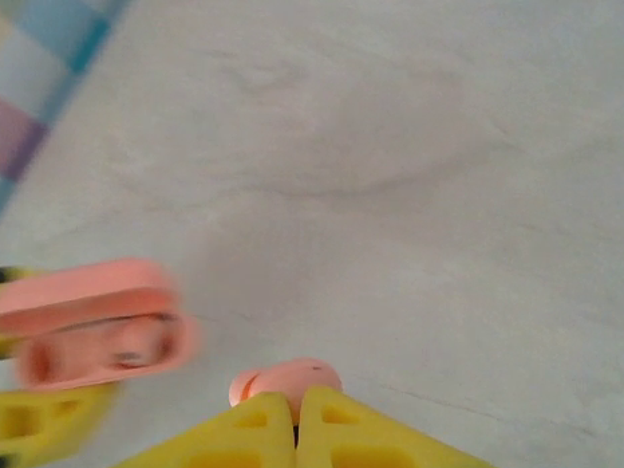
(1) Measured from the camera, is point 226,134 farther than point 593,329?
Solution: yes
(2) At what distance from the camera does point 489,3 appear? Tell me briefly.
Solution: 42.0 cm.
(3) What distance is point 240,349 from the camera at? Tell me briefly.
Solution: 40.2 cm, roughly.
(4) What depth would a depth sensor at the camera report for point 110,437? Tell me briefly.
Solution: Close to 42.4 cm.
(5) I need to know: is point 346,432 over 15 cm from the camera?
Solution: no
(6) Any idea how far point 226,134 is from point 593,329? Tell me briefly.
Solution: That's roughly 34.0 cm.
